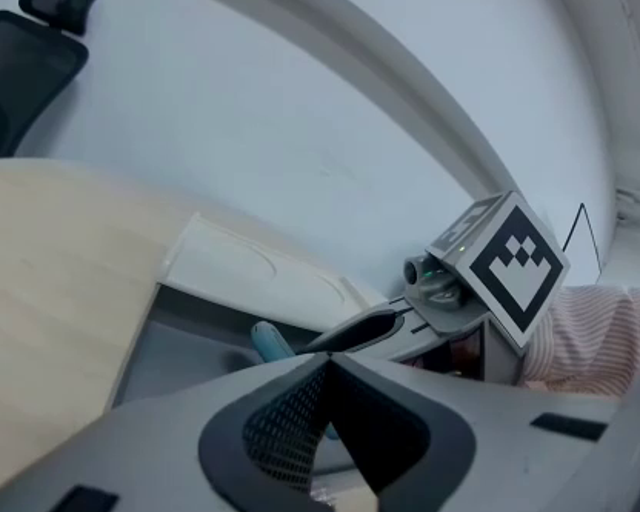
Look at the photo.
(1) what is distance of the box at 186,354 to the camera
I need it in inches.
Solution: The depth is 7.0 inches.
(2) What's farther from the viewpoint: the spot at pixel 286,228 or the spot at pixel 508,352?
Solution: Probably the spot at pixel 286,228.
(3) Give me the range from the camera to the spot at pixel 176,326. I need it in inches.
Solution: Roughly 7.4 inches.
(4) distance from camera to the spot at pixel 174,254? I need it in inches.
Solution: Its depth is about 7.0 inches.
